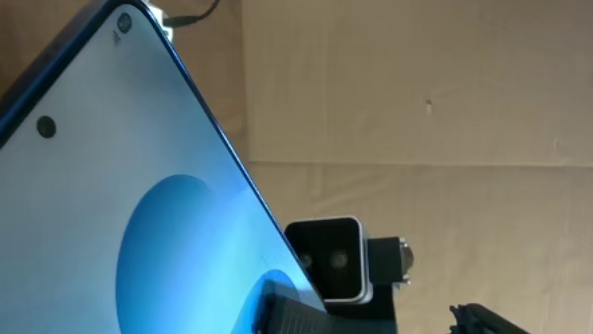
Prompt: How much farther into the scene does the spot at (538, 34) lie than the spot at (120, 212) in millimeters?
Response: 689

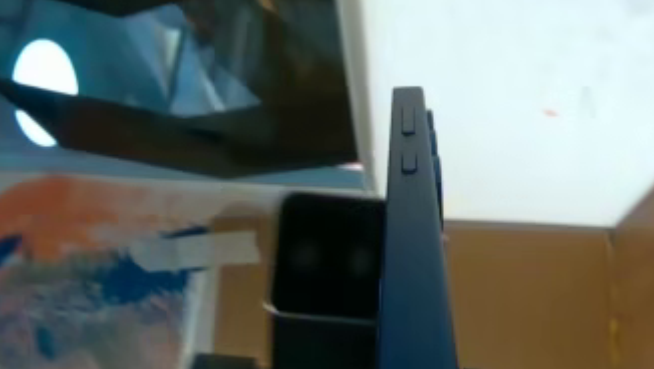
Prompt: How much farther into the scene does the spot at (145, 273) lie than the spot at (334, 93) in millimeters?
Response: 227

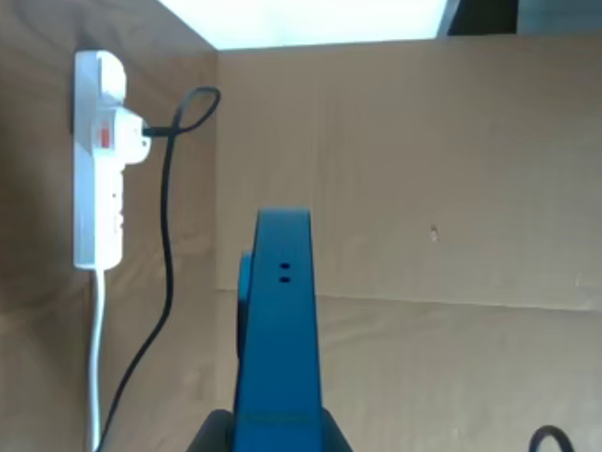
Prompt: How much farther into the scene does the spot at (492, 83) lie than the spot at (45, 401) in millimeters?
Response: 393

